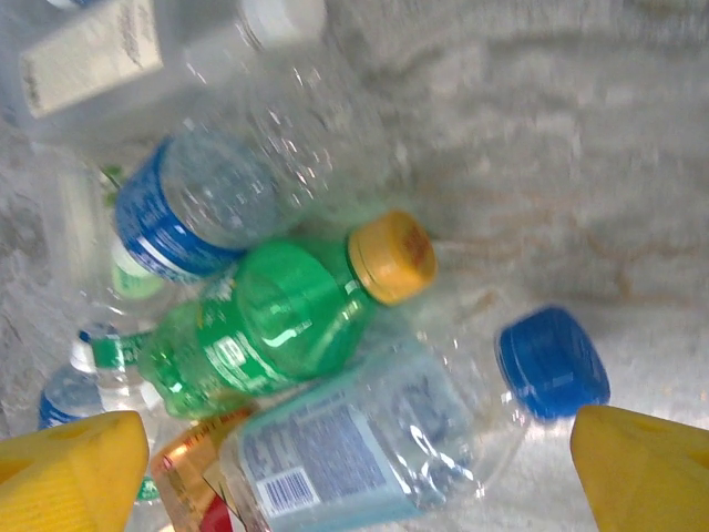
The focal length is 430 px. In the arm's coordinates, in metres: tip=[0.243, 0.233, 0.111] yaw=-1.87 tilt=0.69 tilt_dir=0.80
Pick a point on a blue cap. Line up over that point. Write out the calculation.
Blue cap: at (552, 368)
Where the gripper would land: (501, 327)
Gap right in the image ~ 0.028 m
Gap up in the image ~ 0.002 m
Image right, in the arm's axes = (cos(yaw), sin(yaw)) = (cos(-1.87), sin(-1.87)) = (-0.295, -0.956)
Image up, in the arm's axes = (-sin(yaw), cos(yaw)) = (0.956, -0.295)
Move = gap right * image right + gap up * image up = 0.028 * (-0.295, -0.956) + 0.002 * (0.956, -0.295) = (-0.006, -0.027) m
New position = tip + move = (0.243, 0.233) + (-0.006, -0.027) = (0.237, 0.206) m
Length of the move = sqrt((-0.006)**2 + (-0.027)**2) = 0.028 m
Lined up before moving (within 0.02 m)? 0.028 >= 0.02, so no
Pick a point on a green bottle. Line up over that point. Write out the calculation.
Green bottle: at (279, 324)
Where the gripper would land: (501, 327)
Gap right in the image ~ -0.061 m
Gap up in the image ~ 0.005 m
Image right, in the arm's axes = (cos(yaw), sin(yaw)) = (cos(-1.87), sin(-1.87)) = (-0.295, -0.956)
Image up, in the arm's axes = (-sin(yaw), cos(yaw)) = (0.956, -0.295)
Move = gap right * image right + gap up * image up = -0.061 * (-0.295, -0.956) + 0.005 * (0.956, -0.295) = (0.023, 0.057) m
New position = tip + move = (0.243, 0.233) + (0.023, 0.057) = (0.266, 0.290) m
Length of the move = sqrt(0.023**2 + 0.057**2) = 0.061 m
Lined up before moving (within 0.02 m)? 0.061 >= 0.02, so no
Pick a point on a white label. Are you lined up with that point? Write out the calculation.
White label: at (104, 50)
Where the gripper would land: (501, 327)
Gap right in the image ~ -0.156 m
Gap up in the image ~ 0.117 m
Image right, in the arm's axes = (cos(yaw), sin(yaw)) = (cos(-1.87), sin(-1.87)) = (-0.295, -0.956)
Image up, in the arm's axes = (-sin(yaw), cos(yaw)) = (0.956, -0.295)
Move = gap right * image right + gap up * image up = -0.156 * (-0.295, -0.956) + 0.117 * (0.956, -0.295) = (0.158, 0.115) m
New position = tip + move = (0.243, 0.233) + (0.158, 0.115) = (0.401, 0.348) m
Length of the move = sqrt(0.158**2 + 0.115**2) = 0.195 m
Lined up (within 0.02 m)? 0.195 >= 0.02, so no
